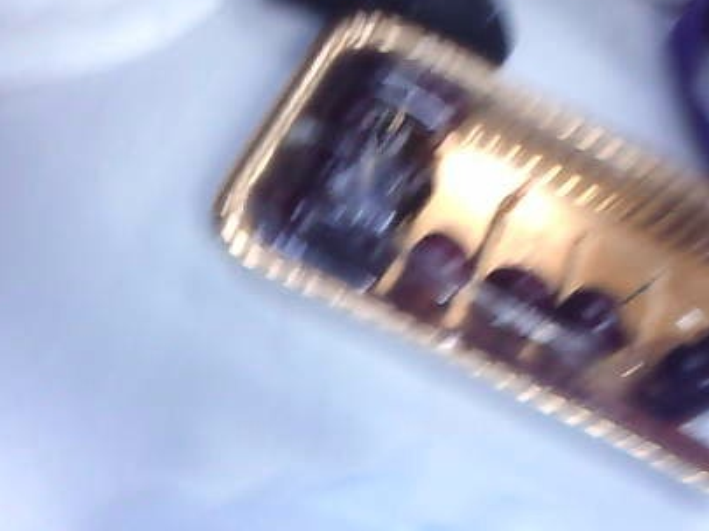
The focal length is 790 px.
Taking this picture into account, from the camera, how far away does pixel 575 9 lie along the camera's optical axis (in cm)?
40.9

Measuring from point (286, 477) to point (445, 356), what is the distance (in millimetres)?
70

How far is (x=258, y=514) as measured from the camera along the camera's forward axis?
0.875 feet

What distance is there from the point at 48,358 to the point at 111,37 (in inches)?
5.45

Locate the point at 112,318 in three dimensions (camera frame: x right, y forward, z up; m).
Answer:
(-0.084, 0.287, -0.019)

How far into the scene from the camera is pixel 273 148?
0.31 meters

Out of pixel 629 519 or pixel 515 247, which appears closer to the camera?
pixel 629 519

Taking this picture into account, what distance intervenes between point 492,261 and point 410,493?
0.10 metres

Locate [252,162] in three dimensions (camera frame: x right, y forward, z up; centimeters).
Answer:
(-3.8, 30.1, 3.8)

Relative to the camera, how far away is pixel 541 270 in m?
0.33

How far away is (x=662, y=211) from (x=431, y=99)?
11.9 cm

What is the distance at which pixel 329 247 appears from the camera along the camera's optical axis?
0.29 metres

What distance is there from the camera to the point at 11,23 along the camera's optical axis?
0.32m

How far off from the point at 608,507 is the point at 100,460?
18.2 centimetres

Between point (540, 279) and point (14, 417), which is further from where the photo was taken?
point (540, 279)

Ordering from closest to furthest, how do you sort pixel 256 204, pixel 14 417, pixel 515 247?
pixel 14 417
pixel 256 204
pixel 515 247

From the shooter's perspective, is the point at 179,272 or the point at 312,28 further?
the point at 312,28

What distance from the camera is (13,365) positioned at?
27.3 cm

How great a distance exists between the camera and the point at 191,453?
0.27m

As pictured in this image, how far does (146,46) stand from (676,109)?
0.836ft

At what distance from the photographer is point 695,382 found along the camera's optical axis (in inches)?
12.09

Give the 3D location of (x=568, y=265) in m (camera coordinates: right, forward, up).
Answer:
(0.092, 0.335, 0.000)

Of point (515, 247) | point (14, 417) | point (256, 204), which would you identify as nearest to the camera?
point (14, 417)
